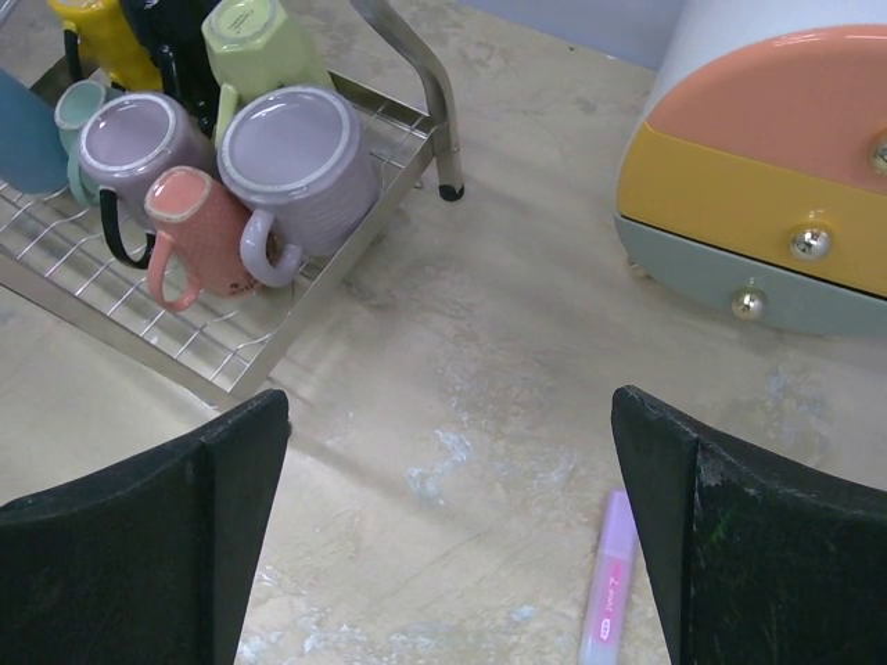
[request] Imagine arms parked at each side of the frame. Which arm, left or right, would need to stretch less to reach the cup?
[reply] Left.
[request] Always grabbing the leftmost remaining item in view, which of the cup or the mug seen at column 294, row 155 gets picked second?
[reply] The mug.
